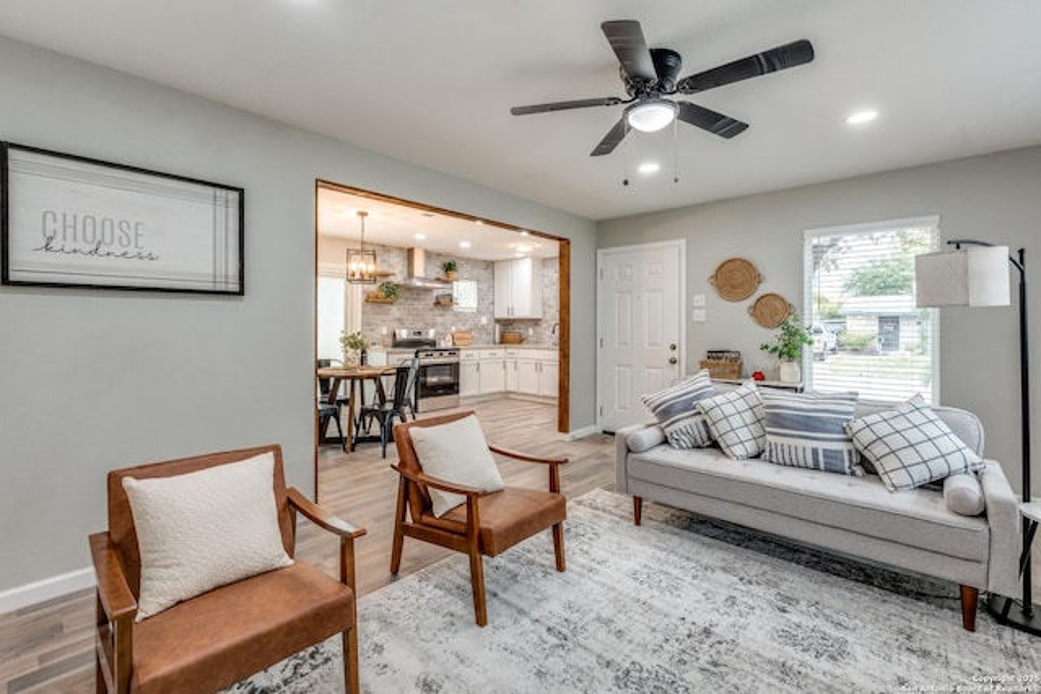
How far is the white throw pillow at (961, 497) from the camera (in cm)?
209.6
